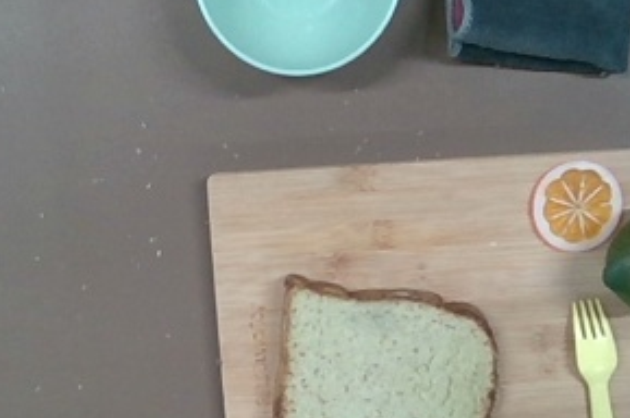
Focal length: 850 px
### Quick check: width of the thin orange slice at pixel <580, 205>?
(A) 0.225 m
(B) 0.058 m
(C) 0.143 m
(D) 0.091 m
(B)

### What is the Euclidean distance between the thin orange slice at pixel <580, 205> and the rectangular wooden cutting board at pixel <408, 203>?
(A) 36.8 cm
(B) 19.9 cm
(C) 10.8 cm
(C)

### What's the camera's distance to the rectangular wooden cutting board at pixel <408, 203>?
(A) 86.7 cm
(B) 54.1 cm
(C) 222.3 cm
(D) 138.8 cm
(B)

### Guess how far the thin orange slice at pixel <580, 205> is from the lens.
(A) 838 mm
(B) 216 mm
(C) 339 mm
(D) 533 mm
(D)

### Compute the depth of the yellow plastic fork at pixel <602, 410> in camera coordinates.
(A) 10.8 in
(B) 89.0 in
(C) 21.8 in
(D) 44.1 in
(C)

